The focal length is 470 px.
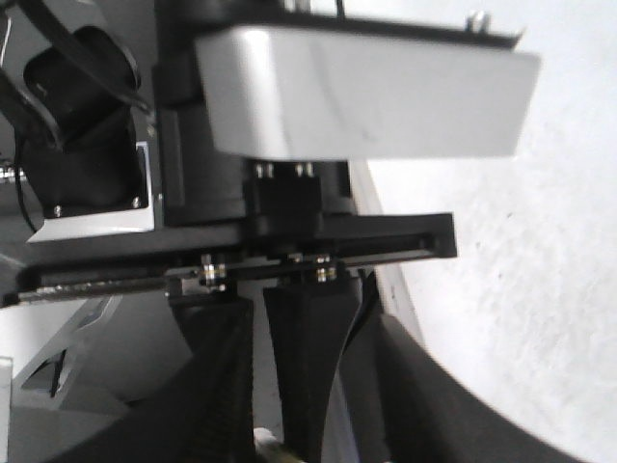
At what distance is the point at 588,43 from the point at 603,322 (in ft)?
0.57

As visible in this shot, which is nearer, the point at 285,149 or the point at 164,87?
the point at 285,149

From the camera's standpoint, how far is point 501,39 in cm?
9.6

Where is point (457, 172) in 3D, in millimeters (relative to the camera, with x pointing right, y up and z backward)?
(105, 36, -342)

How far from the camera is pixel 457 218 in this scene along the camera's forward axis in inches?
13.05

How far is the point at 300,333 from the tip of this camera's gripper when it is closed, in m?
0.03

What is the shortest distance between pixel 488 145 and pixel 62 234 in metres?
0.43

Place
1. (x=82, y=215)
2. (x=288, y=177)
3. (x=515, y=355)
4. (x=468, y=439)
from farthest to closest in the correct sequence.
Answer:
(x=82, y=215), (x=515, y=355), (x=288, y=177), (x=468, y=439)

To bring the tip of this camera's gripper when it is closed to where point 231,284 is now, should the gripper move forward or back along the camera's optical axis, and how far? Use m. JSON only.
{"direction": "forward", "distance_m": 0.027}

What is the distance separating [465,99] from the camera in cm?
9.5

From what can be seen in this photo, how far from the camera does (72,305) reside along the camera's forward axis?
1.496ft

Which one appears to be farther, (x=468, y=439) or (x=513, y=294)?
(x=513, y=294)

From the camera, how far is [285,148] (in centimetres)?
8.4

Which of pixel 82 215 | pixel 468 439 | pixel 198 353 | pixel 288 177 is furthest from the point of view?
pixel 82 215

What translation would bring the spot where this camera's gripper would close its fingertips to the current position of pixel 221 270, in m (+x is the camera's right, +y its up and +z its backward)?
(-0.028, 0.017, -0.025)

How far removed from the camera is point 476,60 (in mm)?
92

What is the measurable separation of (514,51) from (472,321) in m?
0.24

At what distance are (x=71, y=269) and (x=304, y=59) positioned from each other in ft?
0.32

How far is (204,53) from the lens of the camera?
9.4 centimetres

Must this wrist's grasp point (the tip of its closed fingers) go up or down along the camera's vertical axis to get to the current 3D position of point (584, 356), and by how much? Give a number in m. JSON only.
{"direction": "down", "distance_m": 0.041}

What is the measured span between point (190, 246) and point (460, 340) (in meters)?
0.22

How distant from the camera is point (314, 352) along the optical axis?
149 millimetres

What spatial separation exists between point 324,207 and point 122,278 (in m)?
0.06

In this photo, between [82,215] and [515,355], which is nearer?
[515,355]

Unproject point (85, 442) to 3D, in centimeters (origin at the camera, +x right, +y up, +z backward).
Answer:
(-3.2, -3.1, -6.7)

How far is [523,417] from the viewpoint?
0.27 metres

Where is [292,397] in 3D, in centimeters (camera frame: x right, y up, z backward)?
(-0.6, -5.8, -15.6)
